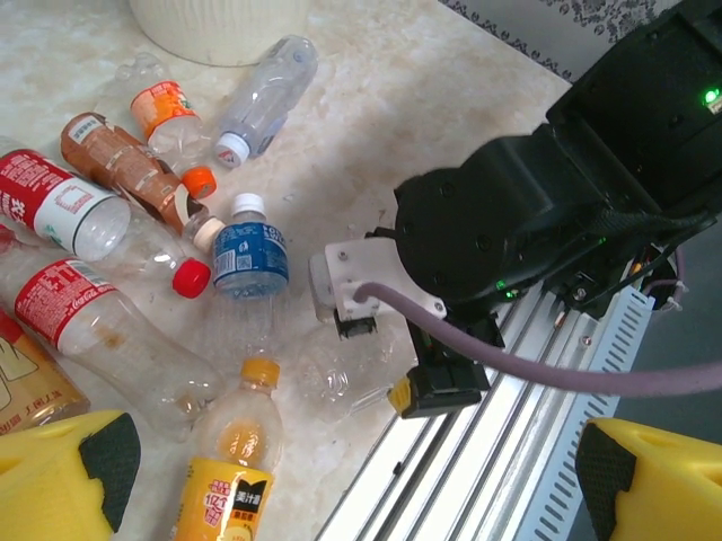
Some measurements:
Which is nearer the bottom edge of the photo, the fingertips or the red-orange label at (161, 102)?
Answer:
the fingertips
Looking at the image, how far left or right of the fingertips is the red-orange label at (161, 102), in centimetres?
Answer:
18.8 centimetres left
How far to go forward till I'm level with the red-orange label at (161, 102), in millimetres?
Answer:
384 millimetres
